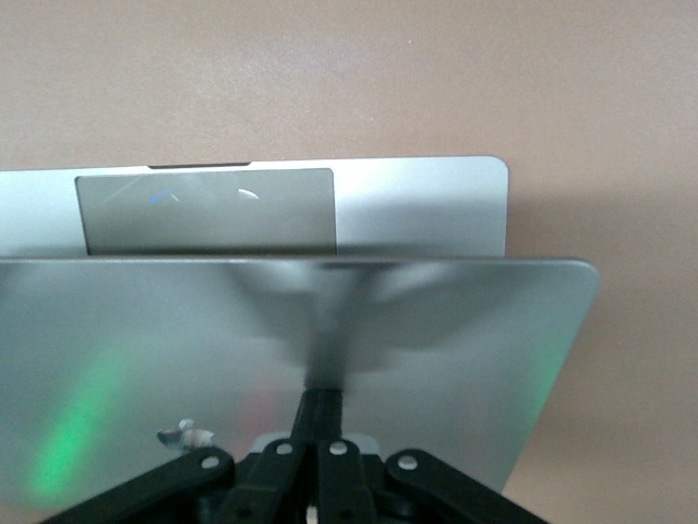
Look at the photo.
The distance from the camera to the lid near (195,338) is 147 mm.
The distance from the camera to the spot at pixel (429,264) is 126 mm.
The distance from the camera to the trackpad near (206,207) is 217 mm.
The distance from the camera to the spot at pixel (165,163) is 220 mm.
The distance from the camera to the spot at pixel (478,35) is 197 mm.
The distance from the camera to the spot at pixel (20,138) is 222 mm.
